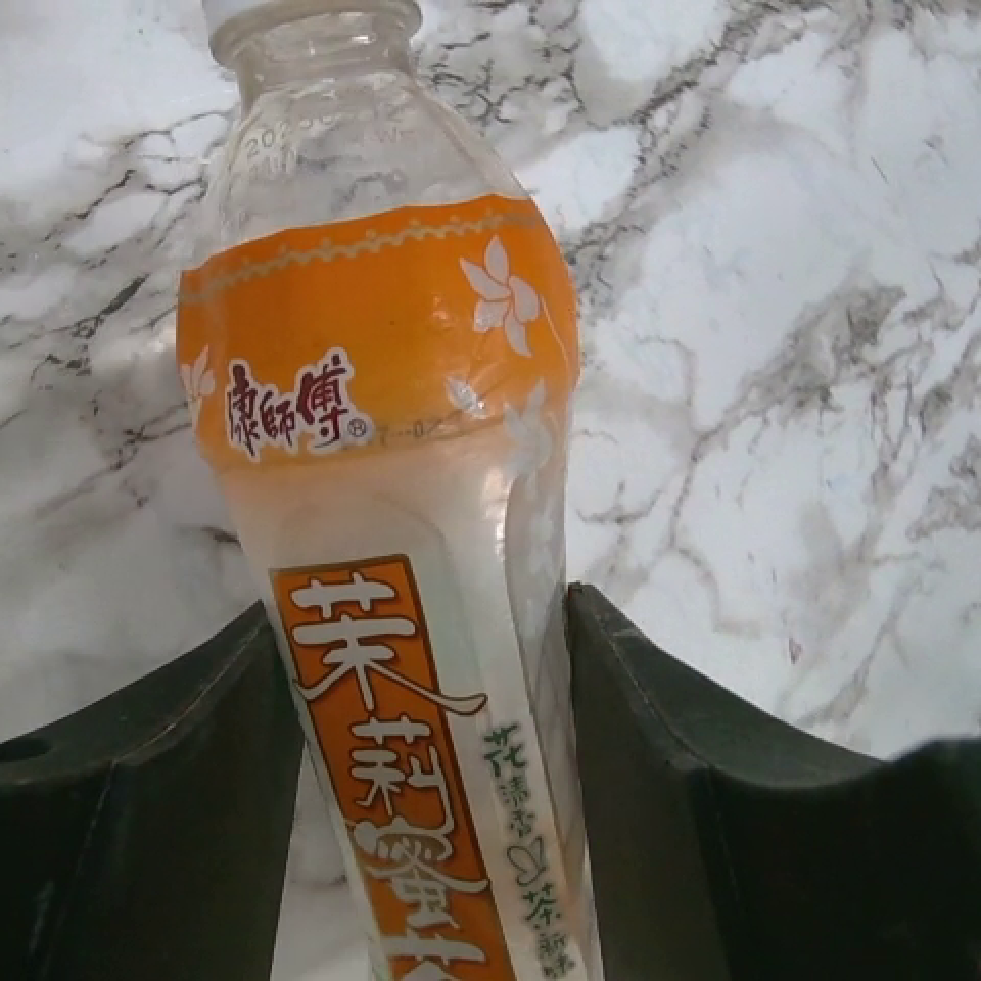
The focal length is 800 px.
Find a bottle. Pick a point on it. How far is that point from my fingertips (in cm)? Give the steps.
Where the fingertips would meet: at (441, 601), depth ≈ 14.9 cm
Bottle: at (377, 346), depth ≈ 9.4 cm
Ahead = object depth − fingertip depth = 9.4 − 14.9 = -5.5 cm
Right of the fingertips ≈ -0.5 cm
Down from the fingertips ≈ -3.7 cm
Distance = √(ahead² + right² + down²) = √((-5.5)² + (-0.5)² + (-3.7)²) = 6.6 cm
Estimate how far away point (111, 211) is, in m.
0.18
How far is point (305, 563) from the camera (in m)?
0.10
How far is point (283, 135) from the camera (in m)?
0.10
